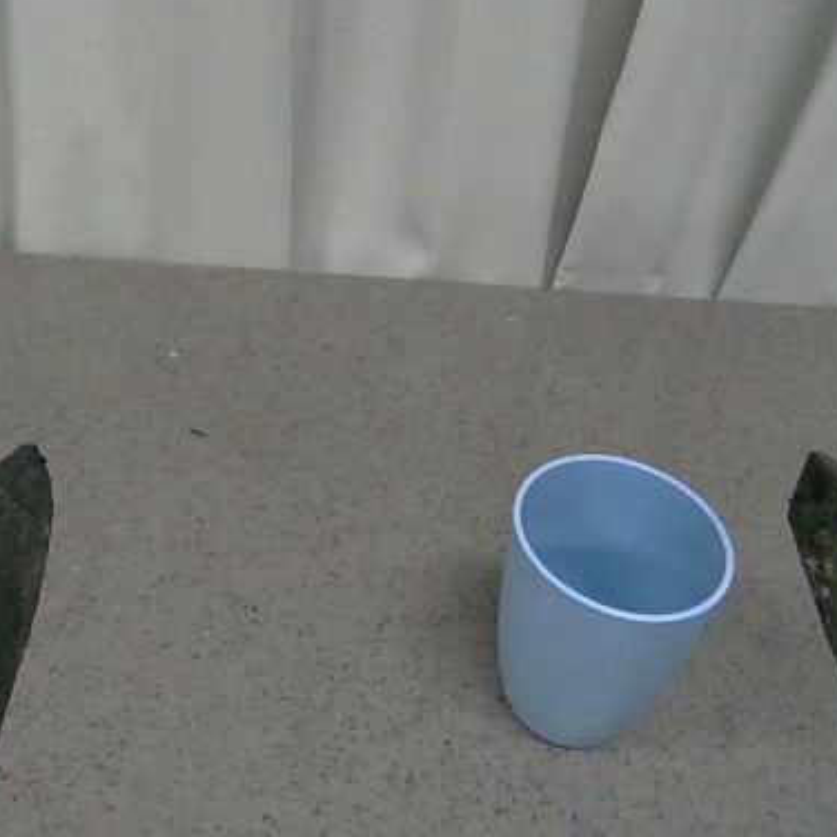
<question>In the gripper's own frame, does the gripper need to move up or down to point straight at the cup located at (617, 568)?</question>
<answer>down</answer>
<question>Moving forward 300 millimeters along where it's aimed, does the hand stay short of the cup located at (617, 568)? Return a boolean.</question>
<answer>false</answer>
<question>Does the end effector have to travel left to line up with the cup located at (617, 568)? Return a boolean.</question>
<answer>false</answer>
